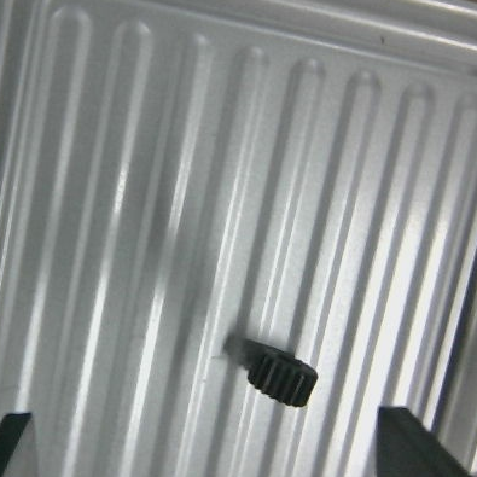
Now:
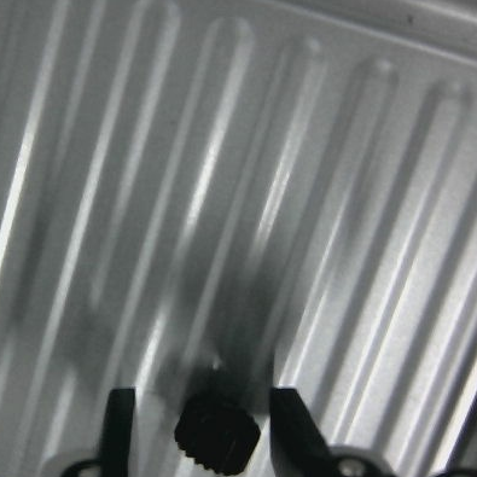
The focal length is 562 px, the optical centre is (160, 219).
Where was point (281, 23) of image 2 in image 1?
[291, 49]
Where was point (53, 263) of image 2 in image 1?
[125, 262]
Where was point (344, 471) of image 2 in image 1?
on the gripper
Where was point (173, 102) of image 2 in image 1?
[212, 118]
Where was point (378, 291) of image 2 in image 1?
[381, 250]
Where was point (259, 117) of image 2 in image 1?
[280, 124]
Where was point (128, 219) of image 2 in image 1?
[185, 217]
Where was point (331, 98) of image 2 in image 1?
[333, 104]
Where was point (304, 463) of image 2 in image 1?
on the gripper
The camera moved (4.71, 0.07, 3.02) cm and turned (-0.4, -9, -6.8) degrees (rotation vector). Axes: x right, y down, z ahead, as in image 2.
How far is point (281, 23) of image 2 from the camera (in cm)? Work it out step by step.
In image 1: (291, 49)
Lens distortion: small
With the camera's turn undone = (291, 49) rotated by (0.4, 9, 6.8) degrees = (410, 58)
Disparity in x = 410 - 281 = 129 px
Pixels from centre = 410 - 160 = 250 px
Depth = (focal length · move right - pixels from centre · move ahead) / disparity = (562 · 4.71 - 250 · 3.02) / 129 = (2647.02 - 755) / 129 = 1892.02 / 129 = 14.7 cm
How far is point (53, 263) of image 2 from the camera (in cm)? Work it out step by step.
In image 1: (125, 262)
Lens distortion: small
With the camera's turn undone = (125, 262) rotated by (0.4, 9, 6.8) degrees = (209, 259)
Disparity in x = 209 - 53 = 156 px
Pixels from centre = 209 - 160 = 49 px
Depth = (focal length · move right - pixels from centre · move ahead) / disparity = (562 · 4.71 - 49 · 3.02) / 156 = (2647.02 - 147.98) / 156 = 2499.04 / 156 = 16.0 cm
